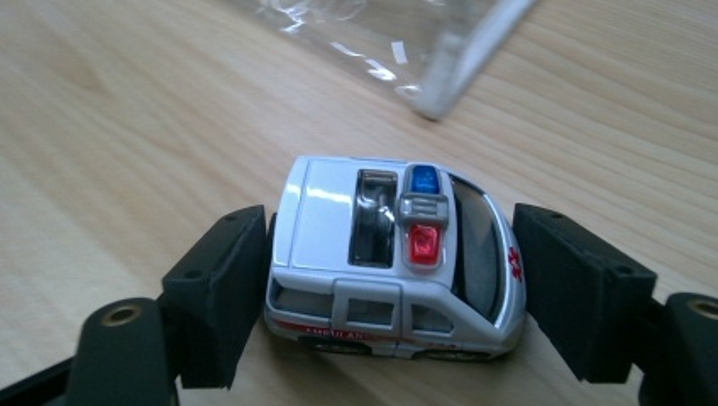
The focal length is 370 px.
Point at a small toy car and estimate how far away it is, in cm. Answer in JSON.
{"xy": [397, 273], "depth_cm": 7.1}
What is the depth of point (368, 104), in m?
0.14
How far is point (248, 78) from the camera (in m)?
0.15
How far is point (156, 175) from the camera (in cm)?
12.3
